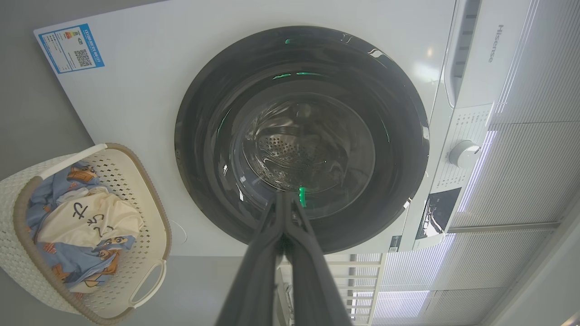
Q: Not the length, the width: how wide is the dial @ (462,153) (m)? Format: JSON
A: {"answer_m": 0.052}
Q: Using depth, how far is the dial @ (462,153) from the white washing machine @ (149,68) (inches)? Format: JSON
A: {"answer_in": 23.5}
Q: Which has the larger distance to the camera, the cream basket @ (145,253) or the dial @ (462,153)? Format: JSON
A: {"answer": "cream basket"}
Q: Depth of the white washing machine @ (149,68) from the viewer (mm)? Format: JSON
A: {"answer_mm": 374}
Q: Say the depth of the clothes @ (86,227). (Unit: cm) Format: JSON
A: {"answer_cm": 39.1}
